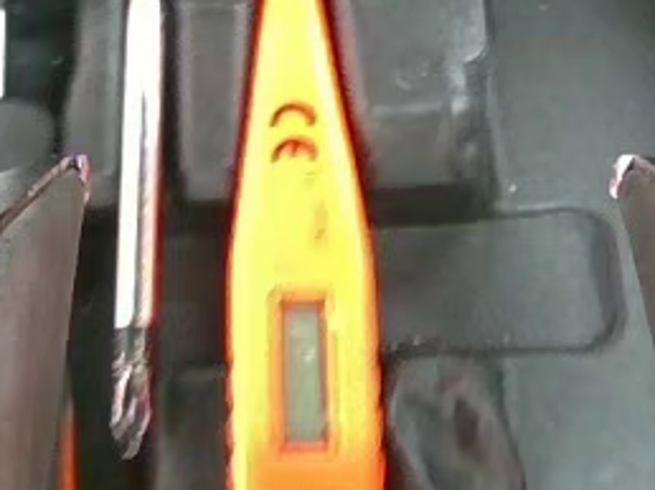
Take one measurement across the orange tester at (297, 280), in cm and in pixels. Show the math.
Physical span ~ 1.6 cm
Edge pixels: (230, 281), (374, 279)
Span in the image = sqrt((374 - 230)**2 + (281 - 279)**2) = 144 px
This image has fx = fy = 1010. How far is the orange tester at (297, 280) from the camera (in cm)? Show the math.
Distance = focal length * physical span / span in the image = 1010 * 1.6 / 144 = 11.2 cm
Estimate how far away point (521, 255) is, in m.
0.128
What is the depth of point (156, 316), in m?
0.125
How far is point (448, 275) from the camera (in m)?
0.128
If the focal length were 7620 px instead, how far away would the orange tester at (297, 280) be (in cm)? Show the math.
Distance = focal length * physical span / span in the image = 7620 * 1.6 / 144 = 84.7 cm
